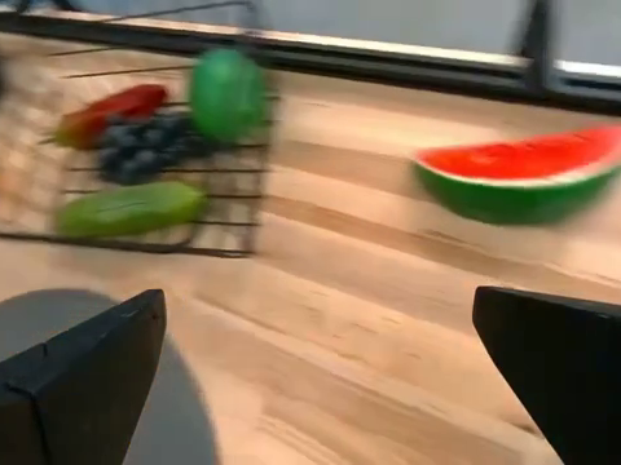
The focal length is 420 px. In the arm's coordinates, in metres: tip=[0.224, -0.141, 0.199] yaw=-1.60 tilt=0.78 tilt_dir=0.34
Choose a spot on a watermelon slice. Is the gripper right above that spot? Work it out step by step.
Watermelon slice: at (527, 181)
Where the gripper would land: (399, 357)
Error right in the picture ≈ 0.095 m
Error up in the picture ≈ 0.106 m
Picture right, in the arm's axes = (cos(yaw), sin(yaw)) = (cos(-1.60), sin(-1.60)) = (-0.029, -1.000)
Picture up, in the arm's axes = (-sin(yaw), cos(yaw)) = (1.000, -0.029)
Move = error right × picture right + error up × picture up = 0.095 × (-0.029, -1.000) + 0.106 × (1.000, -0.029) = (0.103, -0.098) m
Target = tip + move = (0.224, -0.141) + (0.103, -0.098) = (0.327, -0.239) m
Length of the move = √(0.103² + (-0.098)²) = 0.142 m
Lined up (within 0.02 m)? 0.142 ≥ 0.02, so no
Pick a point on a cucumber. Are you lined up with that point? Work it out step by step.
Cucumber: at (133, 211)
Where the gripper would land: (399, 357)
Error right in the picture ≈ -0.216 m
Error up in the picture ≈ 0.127 m
Picture right, in the arm's axes = (cos(yaw), sin(yaw)) = (cos(-1.60), sin(-1.60)) = (-0.029, -1.000)
Picture up, in the arm's axes = (-sin(yaw), cos(yaw)) = (1.000, -0.029)
Move = error right × picture right + error up × picture up = -0.216 × (-0.029, -1.000) + 0.127 × (1.000, -0.029) = (0.133, 0.212) m
Target = tip + move = (0.224, -0.141) + (0.133, 0.212) = (0.357, 0.071) m
Length of the move = √(0.133² + 0.212²) = 0.250 m
Lined up (within 0.02 m)? 0.250 ≥ 0.02, so no
